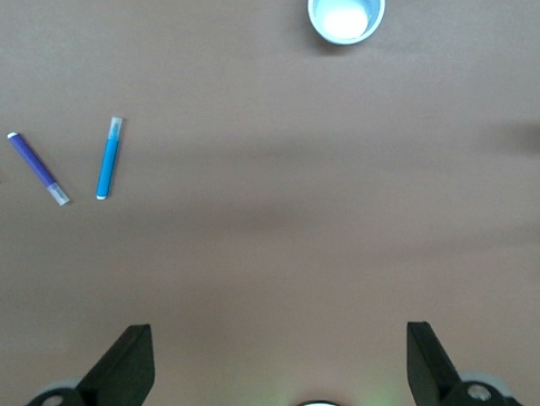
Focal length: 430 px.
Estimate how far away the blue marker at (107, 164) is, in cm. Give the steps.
True size: about 12.9 cm
Edge pixels: (101, 198), (117, 117)
Apparent size = sqrt((117 - 101)^2 + (198 - 117)^2) = 83 px
Depth = focal length * true size / apparent size = 430 * 12.9 / 83 = 66.8 cm
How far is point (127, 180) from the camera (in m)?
0.670
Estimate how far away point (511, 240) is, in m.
0.651
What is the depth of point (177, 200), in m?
0.671
